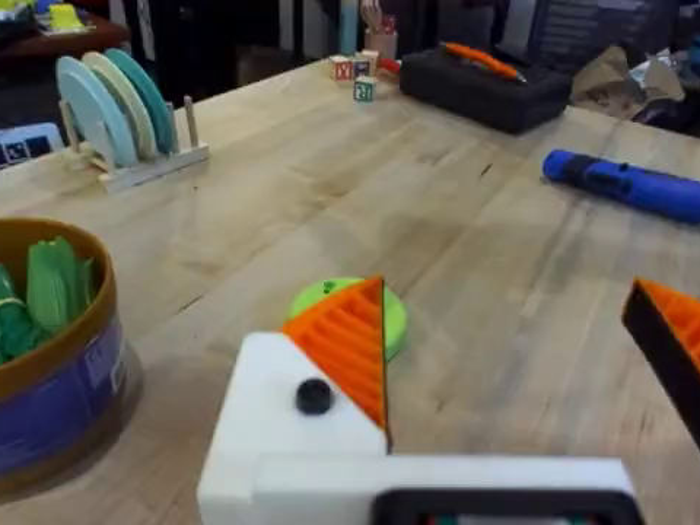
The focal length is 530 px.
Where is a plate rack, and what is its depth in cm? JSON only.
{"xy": [146, 175], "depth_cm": 56.9}
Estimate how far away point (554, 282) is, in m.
0.491
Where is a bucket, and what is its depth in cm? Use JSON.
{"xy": [9, 372], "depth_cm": 23.3}
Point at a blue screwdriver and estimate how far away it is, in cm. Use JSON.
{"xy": [636, 188], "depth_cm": 60.6}
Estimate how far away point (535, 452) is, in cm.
33.8
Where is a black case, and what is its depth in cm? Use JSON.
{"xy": [483, 80], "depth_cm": 79.5}
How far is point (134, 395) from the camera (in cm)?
34.4
